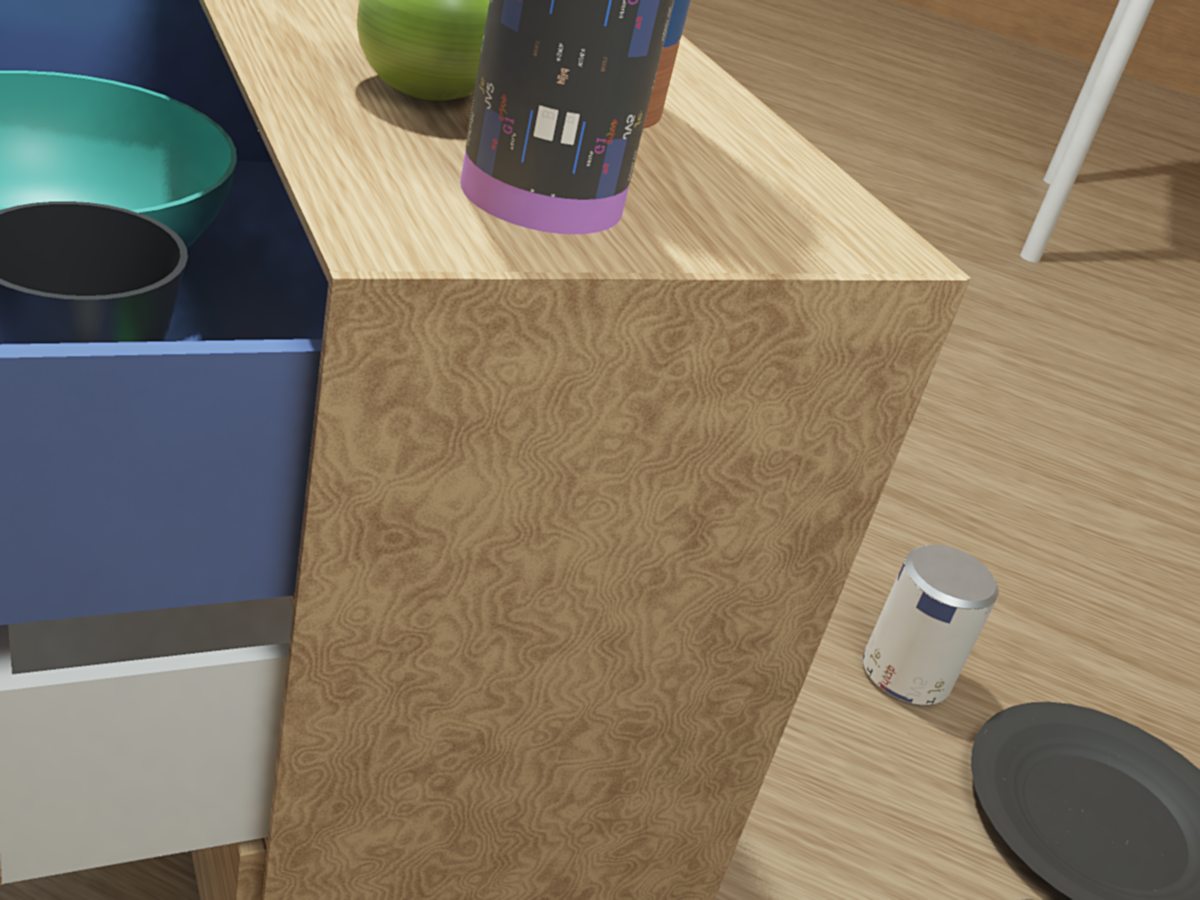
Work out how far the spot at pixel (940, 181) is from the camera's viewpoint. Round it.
The depth of the spot at pixel (940, 181) is 208 centimetres.
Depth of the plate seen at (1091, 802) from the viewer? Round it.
Relative to the camera, the plate seen at (1091, 802) sits at a depth of 98 centimetres.
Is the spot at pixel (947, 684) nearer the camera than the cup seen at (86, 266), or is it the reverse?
The nearer to the camera, of the spot at pixel (947, 684) and the cup seen at (86, 266), is the cup seen at (86, 266).
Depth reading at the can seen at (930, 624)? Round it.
The estimated depth of the can seen at (930, 624) from the camera is 99 centimetres.
